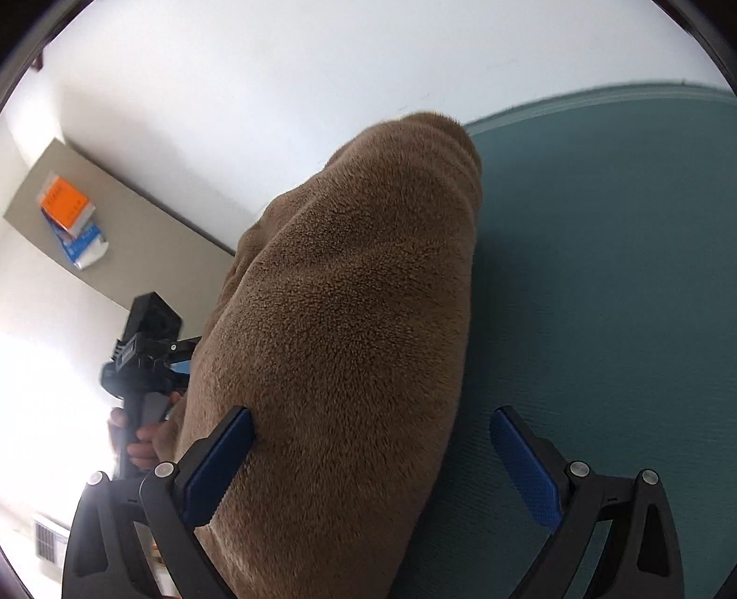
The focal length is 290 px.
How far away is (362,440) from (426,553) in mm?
108

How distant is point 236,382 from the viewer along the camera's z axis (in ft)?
0.315

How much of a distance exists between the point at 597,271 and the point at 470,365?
105 millimetres

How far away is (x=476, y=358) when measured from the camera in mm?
172

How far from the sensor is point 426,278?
109 mm

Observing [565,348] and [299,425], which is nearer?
[299,425]

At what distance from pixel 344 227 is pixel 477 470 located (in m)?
0.142

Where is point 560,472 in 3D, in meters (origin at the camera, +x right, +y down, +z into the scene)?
(0.055, 0.048, 0.058)

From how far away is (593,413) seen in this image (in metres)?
0.104

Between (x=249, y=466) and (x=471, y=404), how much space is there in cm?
12.7

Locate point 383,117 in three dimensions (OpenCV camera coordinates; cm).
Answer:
(2.3, -30.0, 40.8)

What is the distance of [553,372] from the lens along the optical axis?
0.435 ft

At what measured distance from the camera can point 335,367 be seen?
95 millimetres

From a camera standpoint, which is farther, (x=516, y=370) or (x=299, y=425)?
(x=516, y=370)

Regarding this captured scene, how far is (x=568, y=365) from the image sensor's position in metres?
0.128

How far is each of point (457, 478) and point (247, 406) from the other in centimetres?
12.1

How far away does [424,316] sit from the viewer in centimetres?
10.5

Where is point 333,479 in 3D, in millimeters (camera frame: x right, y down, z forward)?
(-12, 61, 84)

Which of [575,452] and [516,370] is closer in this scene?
[575,452]

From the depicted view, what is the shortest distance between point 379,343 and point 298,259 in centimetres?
4.4

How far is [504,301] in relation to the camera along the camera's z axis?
0.179m
